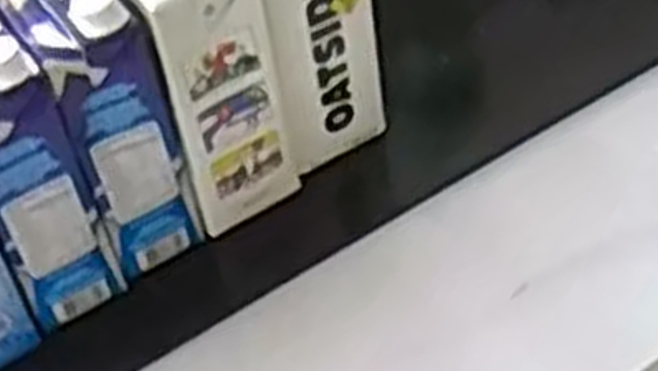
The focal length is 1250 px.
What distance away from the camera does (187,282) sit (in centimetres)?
85.4

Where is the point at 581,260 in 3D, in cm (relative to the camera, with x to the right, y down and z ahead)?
(16.5, 4.9, 80.9)

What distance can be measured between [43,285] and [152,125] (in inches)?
4.75

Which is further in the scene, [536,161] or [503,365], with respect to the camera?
[536,161]

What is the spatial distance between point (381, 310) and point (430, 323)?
0.03 m

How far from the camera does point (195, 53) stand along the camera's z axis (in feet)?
2.48

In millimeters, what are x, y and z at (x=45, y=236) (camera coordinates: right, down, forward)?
(-167, 30, 762)

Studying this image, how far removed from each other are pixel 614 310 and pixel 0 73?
0.39 metres

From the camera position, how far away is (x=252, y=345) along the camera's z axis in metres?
0.81

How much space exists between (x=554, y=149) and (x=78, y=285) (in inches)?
13.09

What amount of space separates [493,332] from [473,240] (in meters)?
0.07

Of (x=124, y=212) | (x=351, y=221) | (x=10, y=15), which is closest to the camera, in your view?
(x=10, y=15)

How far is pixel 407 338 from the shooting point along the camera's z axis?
0.80m

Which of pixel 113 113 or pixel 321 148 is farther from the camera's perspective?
pixel 321 148

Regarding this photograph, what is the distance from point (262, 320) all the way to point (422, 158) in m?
0.39

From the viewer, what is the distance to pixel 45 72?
0.70m

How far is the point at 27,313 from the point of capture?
2.579 feet

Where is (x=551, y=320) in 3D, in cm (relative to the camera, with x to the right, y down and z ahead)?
(14.2, 8.6, 79.0)

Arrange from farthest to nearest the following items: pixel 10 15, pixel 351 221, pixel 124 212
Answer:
1. pixel 351 221
2. pixel 124 212
3. pixel 10 15

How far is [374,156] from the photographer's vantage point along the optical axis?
2.976 ft

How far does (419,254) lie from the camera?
83.1cm

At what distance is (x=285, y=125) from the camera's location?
2.743 feet

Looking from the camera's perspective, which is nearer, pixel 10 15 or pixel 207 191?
pixel 10 15
